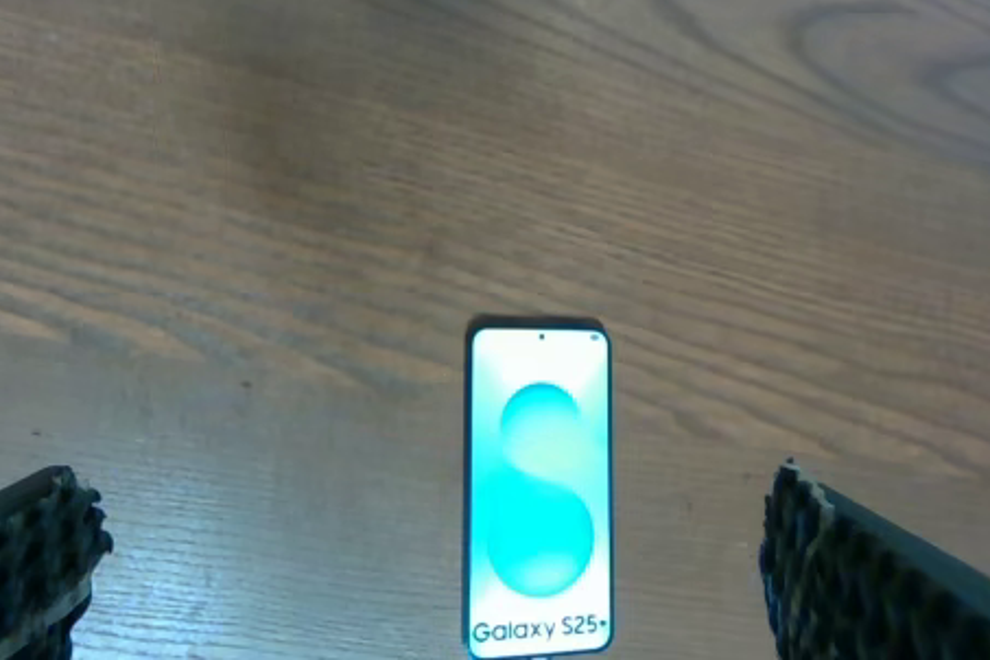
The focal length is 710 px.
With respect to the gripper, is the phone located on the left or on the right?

right

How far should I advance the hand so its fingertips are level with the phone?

19.5 centimetres

